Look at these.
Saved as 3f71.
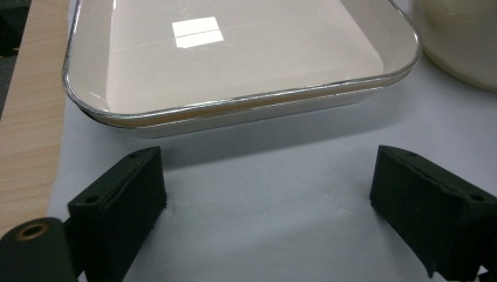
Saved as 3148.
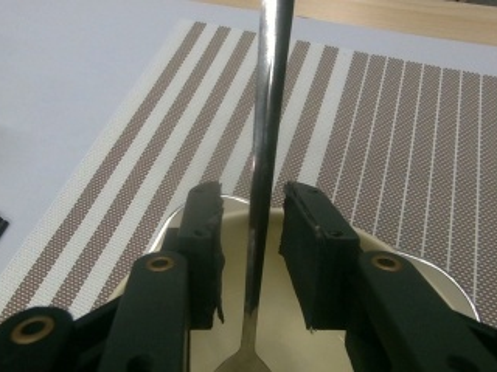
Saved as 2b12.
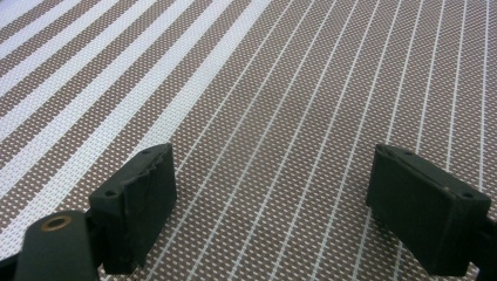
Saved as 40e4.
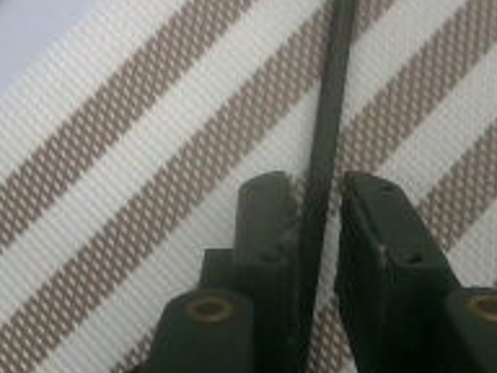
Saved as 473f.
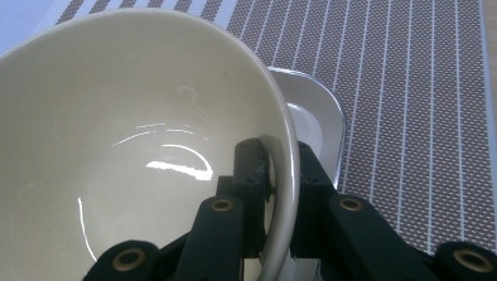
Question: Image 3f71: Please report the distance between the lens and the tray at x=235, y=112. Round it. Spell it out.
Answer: nine centimetres

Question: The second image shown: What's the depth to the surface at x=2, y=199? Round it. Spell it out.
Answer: twenty centimetres

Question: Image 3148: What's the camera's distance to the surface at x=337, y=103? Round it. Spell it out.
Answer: twenty-four centimetres

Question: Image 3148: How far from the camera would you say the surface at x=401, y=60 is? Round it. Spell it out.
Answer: twenty-six centimetres

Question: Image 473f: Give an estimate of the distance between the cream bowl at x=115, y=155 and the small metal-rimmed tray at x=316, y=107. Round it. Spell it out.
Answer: eleven centimetres

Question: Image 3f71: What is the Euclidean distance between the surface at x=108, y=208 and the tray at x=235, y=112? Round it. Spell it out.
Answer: five centimetres

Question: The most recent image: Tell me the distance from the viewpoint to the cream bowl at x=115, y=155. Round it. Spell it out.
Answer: fourteen centimetres

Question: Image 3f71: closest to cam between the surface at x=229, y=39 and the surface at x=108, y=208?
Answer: the surface at x=108, y=208

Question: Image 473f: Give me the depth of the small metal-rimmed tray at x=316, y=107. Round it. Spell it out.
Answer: fifteen centimetres

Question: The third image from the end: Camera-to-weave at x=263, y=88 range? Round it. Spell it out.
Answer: thirteen centimetres

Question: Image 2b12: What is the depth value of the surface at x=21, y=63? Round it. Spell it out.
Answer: fourteen centimetres

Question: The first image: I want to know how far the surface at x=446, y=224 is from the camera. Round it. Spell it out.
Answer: six centimetres

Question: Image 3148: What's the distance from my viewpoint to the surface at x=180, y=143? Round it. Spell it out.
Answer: twenty-three centimetres

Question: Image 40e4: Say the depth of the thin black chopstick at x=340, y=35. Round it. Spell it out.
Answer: twelve centimetres

